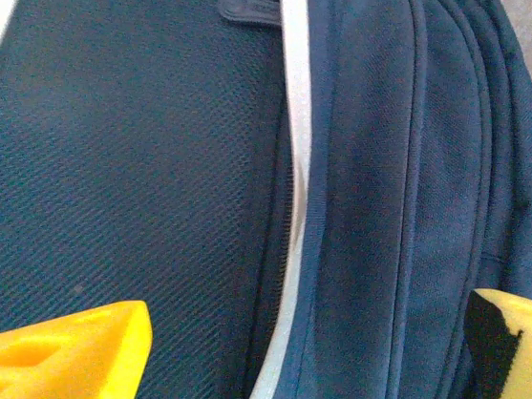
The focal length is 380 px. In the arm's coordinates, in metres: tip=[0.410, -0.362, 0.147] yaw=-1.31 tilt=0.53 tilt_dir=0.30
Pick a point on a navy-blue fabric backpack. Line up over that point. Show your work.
Navy-blue fabric backpack: pixel (181, 65)
Going straight down, the gripper lands at: (309, 278)
Error right in the picture ~ -0.046 m
Error up in the picture ~ 0.077 m
Picture right, in the arm's axes = (cos(yaw), sin(yaw)) = (cos(-1.31), sin(-1.31)) = (0.258, -0.966)
Picture up, in the arm's axes = (-sin(yaw), cos(yaw)) = (0.966, 0.258)
Move = error right * picture right + error up * picture up = -0.046 * (0.258, -0.966) + 0.077 * (0.966, 0.258) = (0.063, 0.064) m
Target = tip + move = (0.410, -0.362) + (0.063, 0.064) = (0.473, -0.298) m
Length of the move = sqrt(0.063**2 + 0.064**2) = 0.090 m
Lined up before the move (within 0.02 m)? 0.090 >= 0.02, so no
